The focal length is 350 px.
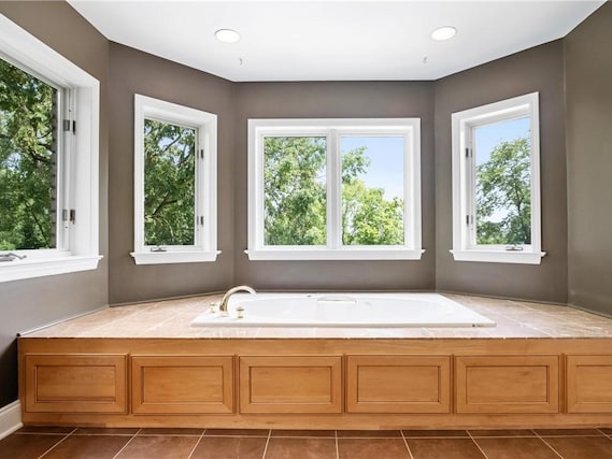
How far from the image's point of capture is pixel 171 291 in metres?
2.76

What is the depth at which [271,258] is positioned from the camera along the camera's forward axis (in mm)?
3005

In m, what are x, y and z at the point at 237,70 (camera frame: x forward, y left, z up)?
(2.83, 0.54, 1.27)

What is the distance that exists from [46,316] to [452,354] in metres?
2.17

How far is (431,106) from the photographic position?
117 inches

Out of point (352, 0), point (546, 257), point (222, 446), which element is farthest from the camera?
point (546, 257)

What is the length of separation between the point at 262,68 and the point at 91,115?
1.26 meters

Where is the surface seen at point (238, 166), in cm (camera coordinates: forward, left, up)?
(304, 57, 54)

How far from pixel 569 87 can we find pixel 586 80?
136 mm

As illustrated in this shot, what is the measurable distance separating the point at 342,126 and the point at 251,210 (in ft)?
3.46

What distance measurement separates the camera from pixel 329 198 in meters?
3.03

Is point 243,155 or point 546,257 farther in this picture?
point 243,155

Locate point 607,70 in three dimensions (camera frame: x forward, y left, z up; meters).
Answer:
(2.08, -1.82, 0.96)

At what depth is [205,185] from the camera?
2.93m

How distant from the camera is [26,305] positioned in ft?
6.14

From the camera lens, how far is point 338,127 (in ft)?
9.90

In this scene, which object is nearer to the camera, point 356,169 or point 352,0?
point 352,0

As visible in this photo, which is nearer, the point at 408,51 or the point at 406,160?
the point at 408,51

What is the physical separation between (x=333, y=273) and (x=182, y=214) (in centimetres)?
133

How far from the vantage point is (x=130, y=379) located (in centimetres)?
180

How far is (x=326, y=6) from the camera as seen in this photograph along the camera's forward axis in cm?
208

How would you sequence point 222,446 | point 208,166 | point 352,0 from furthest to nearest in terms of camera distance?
point 208,166 → point 352,0 → point 222,446

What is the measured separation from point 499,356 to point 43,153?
275 cm
